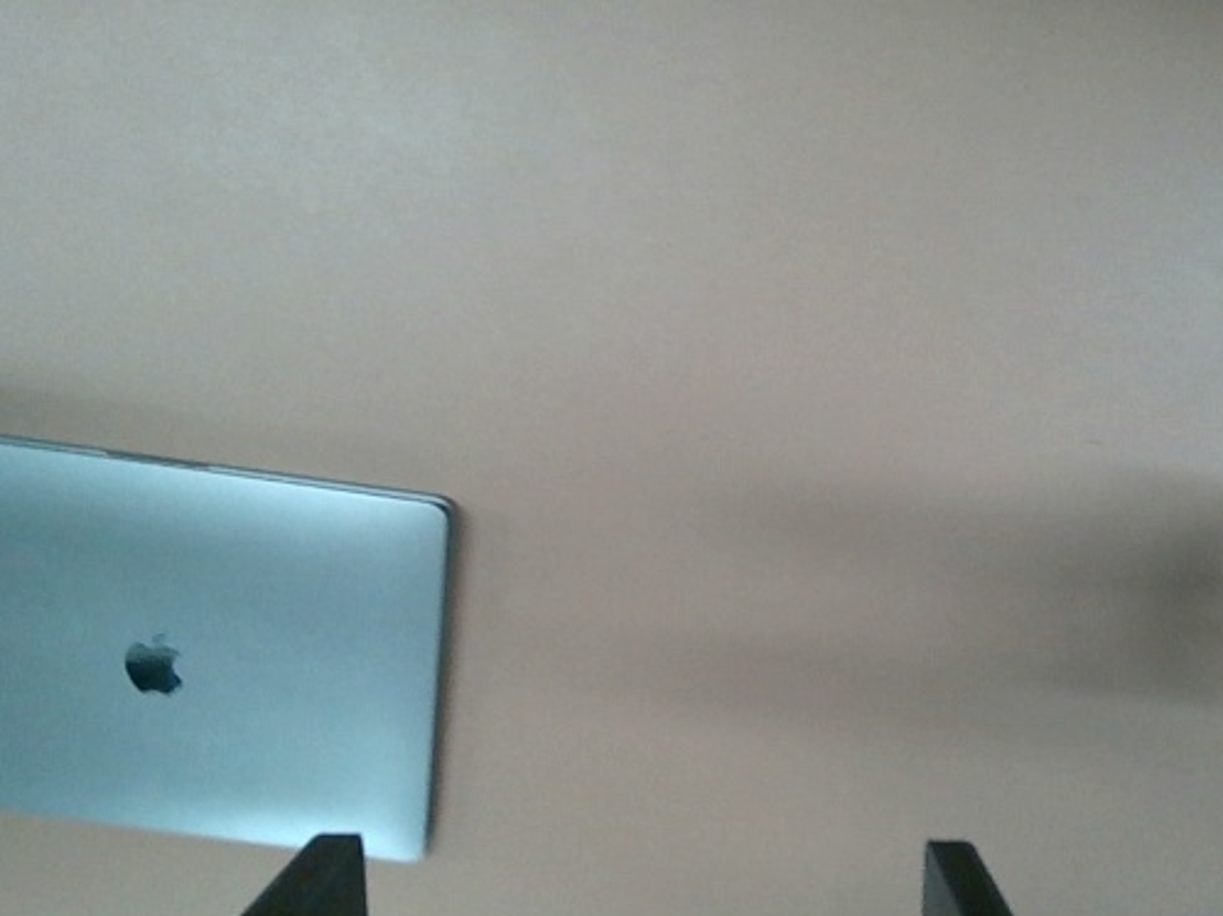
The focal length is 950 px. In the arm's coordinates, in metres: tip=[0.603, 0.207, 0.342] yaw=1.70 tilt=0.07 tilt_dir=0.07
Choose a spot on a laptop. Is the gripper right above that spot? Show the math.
Laptop: pixel (182, 647)
Spot straight below the gripper: (691, 506)
Error right in the image ≈ -0.272 m
Error up in the image ≈ -0.070 m
Image right, in the arm's axes = (cos(yaw), sin(yaw)) = (cos(1.70), sin(1.70)) = (-0.129, 0.992)
Image up, in the arm's axes = (-sin(yaw), cos(yaw)) = (-0.992, -0.129)
Move = error right × image right + error up × image up = -0.272 × (-0.129, 0.992) + (-0.070) × (-0.992, -0.129) = (0.105, -0.261) m
New position = tip + move = (0.603, 0.207) + (0.105, -0.261) = (0.708, -0.054) m
Length of the move = √(0.105² + (-0.261)²) = 0.281 m
Lined up (within 0.02 m)? 0.281 ≥ 0.02, so no
